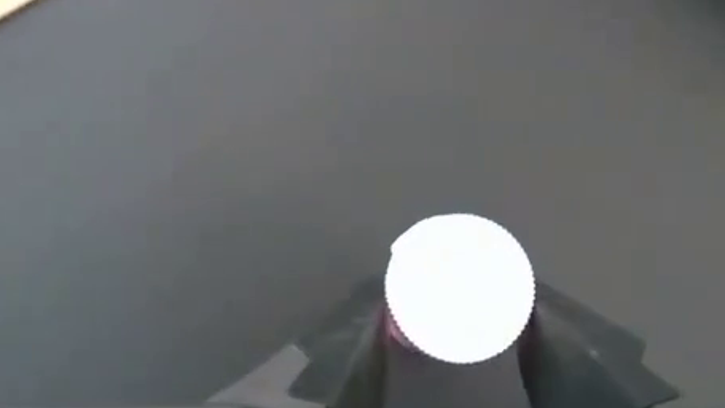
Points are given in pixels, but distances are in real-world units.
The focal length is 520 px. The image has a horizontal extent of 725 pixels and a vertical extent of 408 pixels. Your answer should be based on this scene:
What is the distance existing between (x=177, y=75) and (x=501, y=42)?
0.108m

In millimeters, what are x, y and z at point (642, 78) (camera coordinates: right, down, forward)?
(98, -44, 172)

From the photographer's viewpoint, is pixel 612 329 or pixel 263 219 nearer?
pixel 612 329

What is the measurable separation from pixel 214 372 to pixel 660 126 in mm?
161

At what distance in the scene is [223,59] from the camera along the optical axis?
17.1 centimetres

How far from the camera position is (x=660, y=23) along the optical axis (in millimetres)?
178

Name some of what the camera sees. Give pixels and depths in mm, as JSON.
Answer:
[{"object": "pink bottle", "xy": [459, 292], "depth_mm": 92}]

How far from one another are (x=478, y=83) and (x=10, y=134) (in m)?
0.147

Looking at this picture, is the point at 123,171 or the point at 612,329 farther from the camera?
the point at 123,171

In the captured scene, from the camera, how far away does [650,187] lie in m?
0.162

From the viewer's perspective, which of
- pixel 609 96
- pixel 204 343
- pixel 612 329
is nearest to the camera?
pixel 612 329

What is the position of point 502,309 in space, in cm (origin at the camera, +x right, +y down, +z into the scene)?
(2.5, 1.9, 9.0)

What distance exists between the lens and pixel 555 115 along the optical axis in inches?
6.60

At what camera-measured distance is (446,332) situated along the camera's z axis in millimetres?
90

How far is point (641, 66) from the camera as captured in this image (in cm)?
17.3

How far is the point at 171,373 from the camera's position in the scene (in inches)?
5.76

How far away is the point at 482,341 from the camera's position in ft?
0.293

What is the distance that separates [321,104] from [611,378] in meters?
0.127
